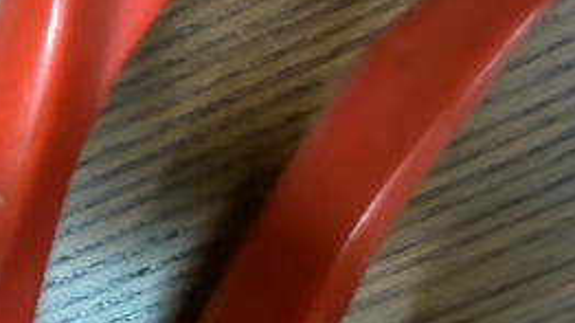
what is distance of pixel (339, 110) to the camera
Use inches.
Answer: 2.8 in.
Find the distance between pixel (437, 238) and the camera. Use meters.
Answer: 0.098 m.
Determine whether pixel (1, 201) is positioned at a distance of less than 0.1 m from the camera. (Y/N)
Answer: Y.
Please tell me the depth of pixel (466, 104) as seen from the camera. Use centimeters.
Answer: 6.8 cm.
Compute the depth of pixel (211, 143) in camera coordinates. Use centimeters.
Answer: 8.6 cm.
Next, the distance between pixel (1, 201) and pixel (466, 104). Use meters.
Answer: 0.043 m.
